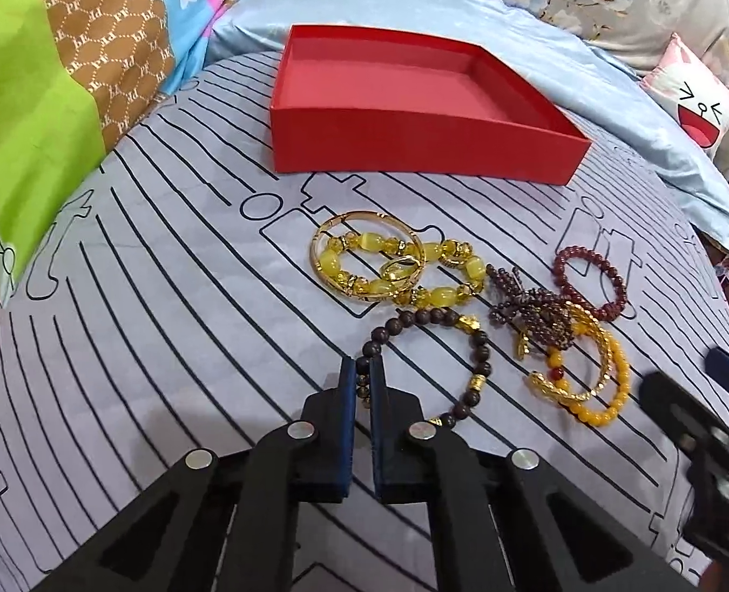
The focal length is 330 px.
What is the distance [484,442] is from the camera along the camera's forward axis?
13.2cm

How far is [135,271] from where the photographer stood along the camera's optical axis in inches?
6.00

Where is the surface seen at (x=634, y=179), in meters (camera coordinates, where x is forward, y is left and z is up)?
(0.290, -0.335, 0.138)

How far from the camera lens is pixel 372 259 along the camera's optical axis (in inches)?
6.91

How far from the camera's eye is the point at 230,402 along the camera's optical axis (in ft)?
0.423

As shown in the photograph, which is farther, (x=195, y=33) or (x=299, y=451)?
(x=195, y=33)

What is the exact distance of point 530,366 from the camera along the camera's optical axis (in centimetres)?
15.4

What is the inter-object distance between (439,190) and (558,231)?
9.4 centimetres

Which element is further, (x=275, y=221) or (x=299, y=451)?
(x=275, y=221)

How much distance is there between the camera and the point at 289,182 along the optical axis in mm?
200

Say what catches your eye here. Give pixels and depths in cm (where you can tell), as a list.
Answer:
- dark red bracelet (591, 280)
- red tray (416, 140): 19.2 cm
- dark bead bracelet (478, 347)
- colourful cartoon blanket (11, 118)
- orange bead bracelet (605, 393)

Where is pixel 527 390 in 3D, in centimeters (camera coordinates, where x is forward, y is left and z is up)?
(14.6, -8.1, -4.8)

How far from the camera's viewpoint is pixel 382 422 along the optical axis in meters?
0.084

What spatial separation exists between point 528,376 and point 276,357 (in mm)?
122

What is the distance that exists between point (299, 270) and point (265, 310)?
0.092 ft

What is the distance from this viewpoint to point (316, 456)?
72mm

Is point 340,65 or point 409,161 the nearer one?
point 409,161

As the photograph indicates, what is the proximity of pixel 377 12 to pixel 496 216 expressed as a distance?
1.474 ft
